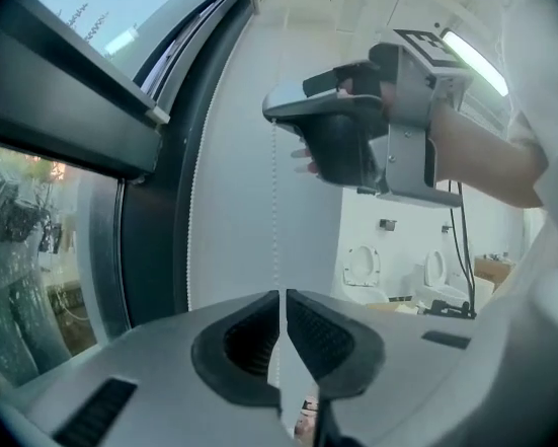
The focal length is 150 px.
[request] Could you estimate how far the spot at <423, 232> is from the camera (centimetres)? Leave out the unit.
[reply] 157
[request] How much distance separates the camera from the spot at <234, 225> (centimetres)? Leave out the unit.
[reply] 23
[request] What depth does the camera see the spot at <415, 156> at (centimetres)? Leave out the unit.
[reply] 8
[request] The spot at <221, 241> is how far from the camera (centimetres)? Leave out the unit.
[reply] 23
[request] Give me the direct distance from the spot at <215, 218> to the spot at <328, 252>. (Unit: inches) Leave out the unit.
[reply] 7
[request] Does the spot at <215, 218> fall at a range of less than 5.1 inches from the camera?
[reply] No.
